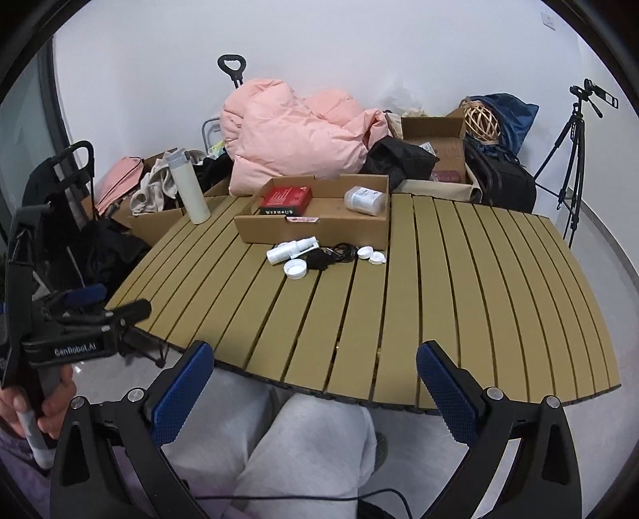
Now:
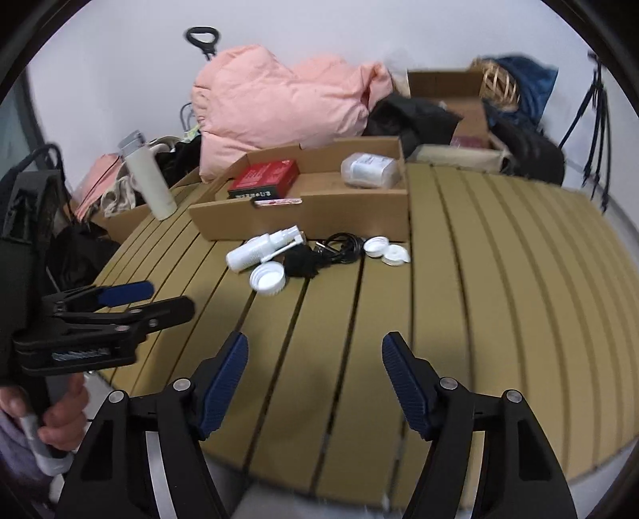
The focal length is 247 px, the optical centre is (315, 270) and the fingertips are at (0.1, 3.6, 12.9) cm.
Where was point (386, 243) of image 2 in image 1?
[372, 250]
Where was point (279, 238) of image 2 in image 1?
[303, 244]
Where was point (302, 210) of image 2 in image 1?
[318, 226]
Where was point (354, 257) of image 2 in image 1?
[351, 258]
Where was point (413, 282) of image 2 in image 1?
[387, 276]
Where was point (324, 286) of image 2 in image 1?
[330, 275]
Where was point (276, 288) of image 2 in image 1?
[301, 275]
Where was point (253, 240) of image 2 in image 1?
[284, 244]
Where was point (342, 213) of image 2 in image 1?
[344, 230]
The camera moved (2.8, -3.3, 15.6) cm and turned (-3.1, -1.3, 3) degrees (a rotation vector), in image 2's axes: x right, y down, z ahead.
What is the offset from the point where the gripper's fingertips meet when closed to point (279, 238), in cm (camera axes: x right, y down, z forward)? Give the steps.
Same point in image 1: (303, 244)
Lens distortion: small
With the camera's turn undone = (303, 244) rotated by (3.1, 1.3, -3) degrees = (307, 231)
Shift in x = 307 − 279 = 28 px
Pixels from centre = 307 − 315 = -8 px
Depth = (focal length × move right − pixels from centre × move ahead) ÷ shift = (247 × 2.8 − (-8) × 15.6) ÷ 28 = (691.6 − (-124.8)) ÷ 28 = 816.4 ÷ 28 = 29.2 cm
Right of the camera = (x − centre x) × depth ÷ focal length = (279 − 315) × 29.2 ÷ 247 = -4.3 cm
Down from the camera = (y − centre y) × depth ÷ focal length = (238 − 270) × 29.2 ÷ 247 = -3.8 cm
From the fingertips = (right, down, depth) − fingertips = (-4.3, -3.8, 29.2) − (0.1, 3.6, 12.9) = (-4.4, -7.4, 16.3) cm
Between the fingers? no
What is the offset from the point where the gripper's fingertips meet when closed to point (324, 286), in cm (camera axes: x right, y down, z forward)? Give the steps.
Same point in image 1: (330, 275)
Lens distortion: small
With the camera's turn undone = (330, 275) rotated by (3.1, 1.3, -3) degrees = (336, 261)
Shift in y = 261 − 286 = -25 px
Pixels from centre = 261 − 270 = -9 px
Depth = (focal length × move down − pixels from centre × move ahead) ÷ shift = (247 × (-3.3) − (-9) × 15.6) ÷ (-25) = (-815.1 − (-140.4)) ÷ (-25) = -674.7 ÷ (-25) = 27.0 cm
Right of the camera = (x − centre x) × depth ÷ focal length = (324 − 315) × 27.0 ÷ 247 = 1.0 cm
Down from the camera = (y − centre y) × depth ÷ focal length = (286 − 270) × 27.0 ÷ 247 = 1.7 cm
From the fingertips = (right, down, depth) − fingertips = (1.0, 1.7, 27.0) − (0.1, 3.6, 12.9) = (0.9, -1.9, 14.1) cm
Between the fingers? no
